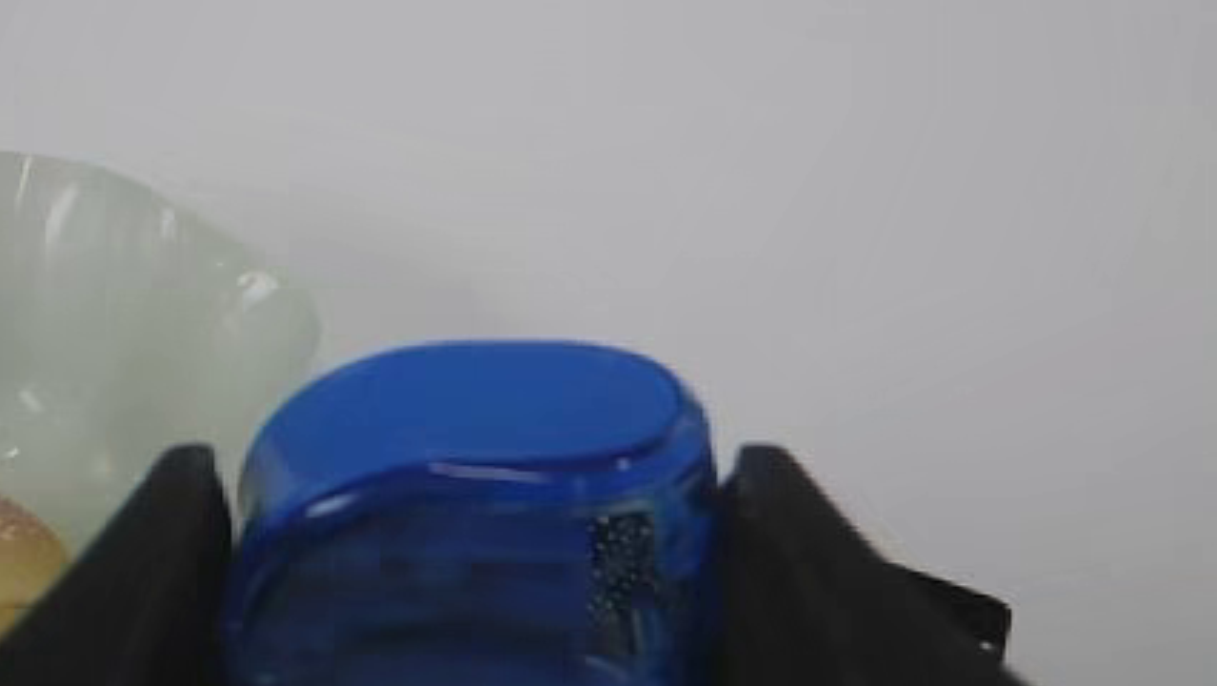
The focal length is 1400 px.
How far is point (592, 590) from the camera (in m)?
0.106
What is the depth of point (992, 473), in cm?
32.8
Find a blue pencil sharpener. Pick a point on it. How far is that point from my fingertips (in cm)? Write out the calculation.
Where the fingertips would meet: at (462, 481), depth ≈ 12.1 cm
Blue pencil sharpener: at (467, 613), depth ≈ 10.7 cm
Forward = object depth − fingertip depth = 10.7 − 12.1 = -1.4 cm
Right of the fingertips ≈ 0.0 cm
Down from the fingertips ≈ 0.7 cm
Straight-line distance = √(forward² + right² + down²) = √((-1.4)² + 0.0² + 0.7²) = 1.6 cm
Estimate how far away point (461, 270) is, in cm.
39.0
